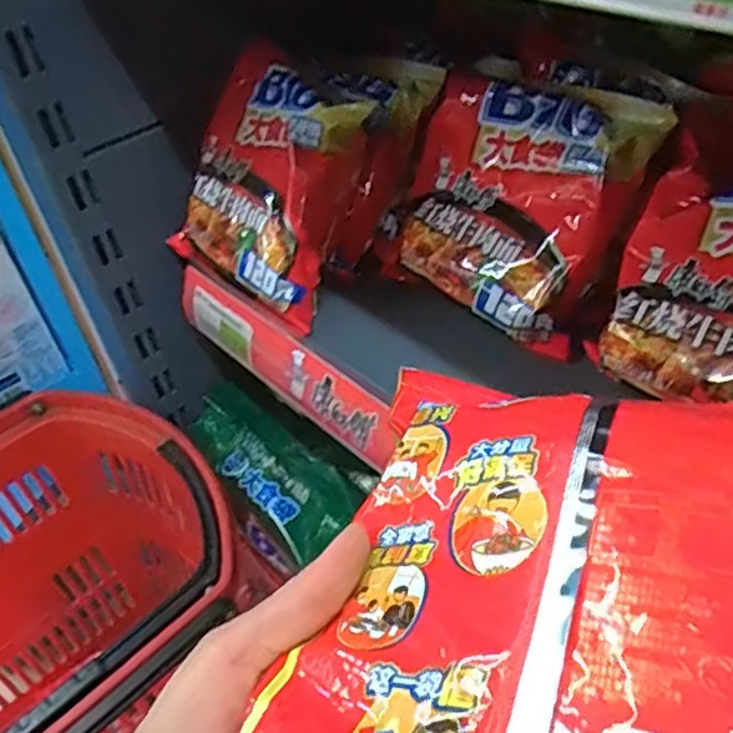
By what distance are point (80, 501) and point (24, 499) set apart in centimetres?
5.3

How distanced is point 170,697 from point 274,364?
311mm

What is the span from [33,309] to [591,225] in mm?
504

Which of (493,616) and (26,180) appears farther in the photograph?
(26,180)

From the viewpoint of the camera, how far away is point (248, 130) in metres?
0.507

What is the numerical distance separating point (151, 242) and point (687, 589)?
0.489 m

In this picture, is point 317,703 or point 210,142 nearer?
point 317,703

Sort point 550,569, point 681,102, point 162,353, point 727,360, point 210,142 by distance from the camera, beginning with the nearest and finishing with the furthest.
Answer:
1. point 550,569
2. point 727,360
3. point 681,102
4. point 210,142
5. point 162,353

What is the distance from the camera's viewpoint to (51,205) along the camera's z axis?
557 mm

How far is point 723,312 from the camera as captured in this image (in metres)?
0.381

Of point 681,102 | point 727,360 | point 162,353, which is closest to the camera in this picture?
point 727,360

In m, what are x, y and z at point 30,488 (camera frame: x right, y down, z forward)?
(-0.322, 0.116, 0.684)

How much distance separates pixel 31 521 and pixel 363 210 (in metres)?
0.464

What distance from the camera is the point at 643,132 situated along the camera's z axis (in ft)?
1.295

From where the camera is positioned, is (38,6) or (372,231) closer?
(38,6)

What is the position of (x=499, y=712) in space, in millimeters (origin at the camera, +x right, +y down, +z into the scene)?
(33, 85, 176)

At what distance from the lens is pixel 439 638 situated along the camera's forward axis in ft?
0.664

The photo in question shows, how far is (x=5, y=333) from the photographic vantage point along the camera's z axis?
0.656 metres

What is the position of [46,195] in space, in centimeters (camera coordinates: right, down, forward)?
(-24.6, -13.2, 55.0)

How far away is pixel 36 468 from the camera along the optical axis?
67.5cm

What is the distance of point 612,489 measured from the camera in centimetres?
20.1

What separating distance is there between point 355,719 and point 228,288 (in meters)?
0.380

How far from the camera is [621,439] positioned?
0.696ft
